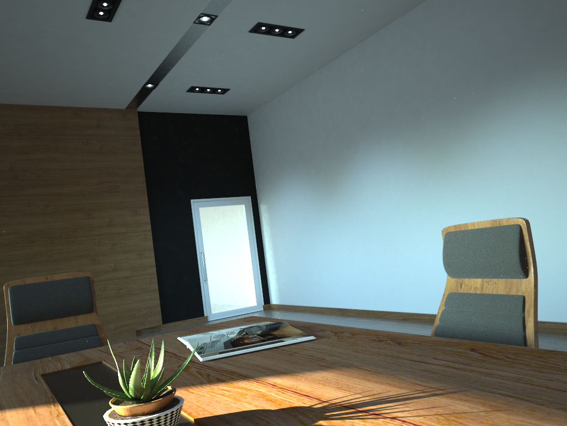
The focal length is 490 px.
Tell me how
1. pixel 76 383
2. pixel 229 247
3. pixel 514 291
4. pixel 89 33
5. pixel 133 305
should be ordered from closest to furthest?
pixel 76 383
pixel 514 291
pixel 89 33
pixel 133 305
pixel 229 247

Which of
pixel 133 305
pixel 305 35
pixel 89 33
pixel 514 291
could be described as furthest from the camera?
pixel 133 305

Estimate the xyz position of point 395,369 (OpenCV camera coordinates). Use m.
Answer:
(0.27, 0.32, 1.17)

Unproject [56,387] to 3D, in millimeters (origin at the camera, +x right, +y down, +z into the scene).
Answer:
(-665, 443, 1435)

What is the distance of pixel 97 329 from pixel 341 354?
1519 mm

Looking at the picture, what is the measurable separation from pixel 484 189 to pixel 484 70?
1.22 metres

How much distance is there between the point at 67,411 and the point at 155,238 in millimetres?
7310

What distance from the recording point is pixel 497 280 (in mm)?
1743

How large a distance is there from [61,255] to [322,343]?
679cm

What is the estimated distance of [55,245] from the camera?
7.37 m

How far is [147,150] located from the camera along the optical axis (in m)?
8.34

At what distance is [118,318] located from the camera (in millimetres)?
7758

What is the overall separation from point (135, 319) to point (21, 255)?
1922 millimetres

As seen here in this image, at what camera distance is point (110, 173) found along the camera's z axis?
25.9ft

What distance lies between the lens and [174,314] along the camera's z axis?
27.4 feet

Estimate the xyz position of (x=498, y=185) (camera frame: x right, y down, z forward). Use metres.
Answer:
(2.21, -0.51, 5.04)

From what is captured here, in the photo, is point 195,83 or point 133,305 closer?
point 195,83

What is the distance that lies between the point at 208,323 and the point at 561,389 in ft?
25.7

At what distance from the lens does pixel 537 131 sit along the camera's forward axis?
4650 millimetres

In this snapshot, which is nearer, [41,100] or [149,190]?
[41,100]

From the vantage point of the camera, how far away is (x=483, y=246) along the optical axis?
1756 millimetres

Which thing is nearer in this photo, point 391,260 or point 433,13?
point 433,13

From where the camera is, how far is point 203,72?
696cm
